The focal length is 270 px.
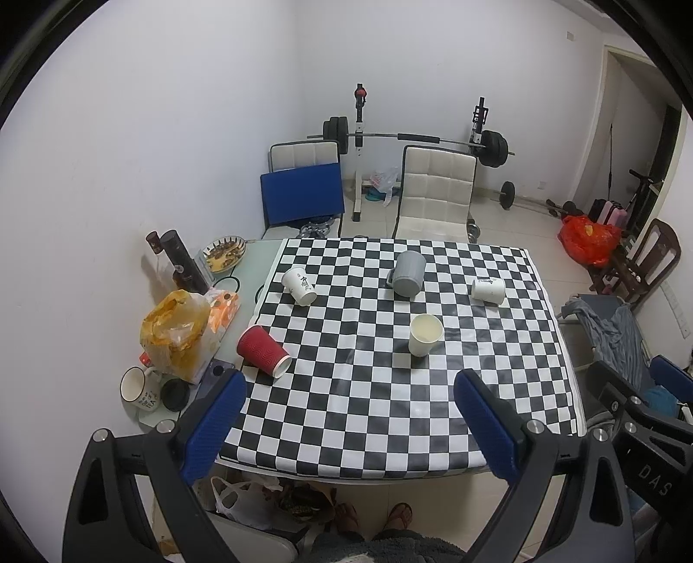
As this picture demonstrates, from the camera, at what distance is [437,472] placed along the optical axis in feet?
1.409

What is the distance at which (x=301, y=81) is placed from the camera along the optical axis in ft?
5.436

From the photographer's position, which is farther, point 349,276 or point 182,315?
point 349,276

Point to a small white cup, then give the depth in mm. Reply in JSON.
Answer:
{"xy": [488, 290], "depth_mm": 652}

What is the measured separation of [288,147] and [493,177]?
2128 mm

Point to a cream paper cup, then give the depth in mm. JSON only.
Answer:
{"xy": [425, 334], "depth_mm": 553}

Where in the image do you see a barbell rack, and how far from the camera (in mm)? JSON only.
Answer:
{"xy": [411, 137], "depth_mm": 1820}

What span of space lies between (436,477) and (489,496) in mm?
838

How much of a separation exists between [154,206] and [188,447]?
76.1cm

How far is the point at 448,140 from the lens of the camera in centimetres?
187.4

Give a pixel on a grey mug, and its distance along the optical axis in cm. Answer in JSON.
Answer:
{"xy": [407, 273], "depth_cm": 67.0}

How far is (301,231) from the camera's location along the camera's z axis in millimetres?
1404

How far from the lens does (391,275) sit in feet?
2.337

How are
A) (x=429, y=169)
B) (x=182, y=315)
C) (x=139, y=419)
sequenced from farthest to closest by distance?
(x=429, y=169) > (x=139, y=419) > (x=182, y=315)

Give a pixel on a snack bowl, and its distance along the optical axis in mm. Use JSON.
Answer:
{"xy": [224, 253], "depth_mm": 842}

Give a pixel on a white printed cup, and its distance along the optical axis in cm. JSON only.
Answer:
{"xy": [299, 286], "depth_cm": 67.5}

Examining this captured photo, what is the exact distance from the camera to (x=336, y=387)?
1.827 feet

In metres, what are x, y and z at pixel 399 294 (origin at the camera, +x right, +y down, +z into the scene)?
(0.137, 0.003, 0.713)

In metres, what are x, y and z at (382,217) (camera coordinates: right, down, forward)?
(0.289, -0.653, 2.217)

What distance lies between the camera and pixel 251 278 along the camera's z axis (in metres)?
0.782

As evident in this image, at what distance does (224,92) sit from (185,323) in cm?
93.8

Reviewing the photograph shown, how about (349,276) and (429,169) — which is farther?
(429,169)

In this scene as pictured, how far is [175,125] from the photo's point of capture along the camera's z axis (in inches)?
21.95
